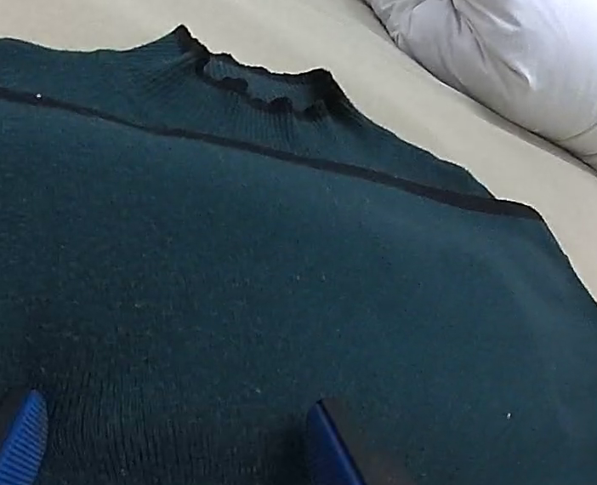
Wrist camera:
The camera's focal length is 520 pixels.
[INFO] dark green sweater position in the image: (x=47, y=274)
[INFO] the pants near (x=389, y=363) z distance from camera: Not found
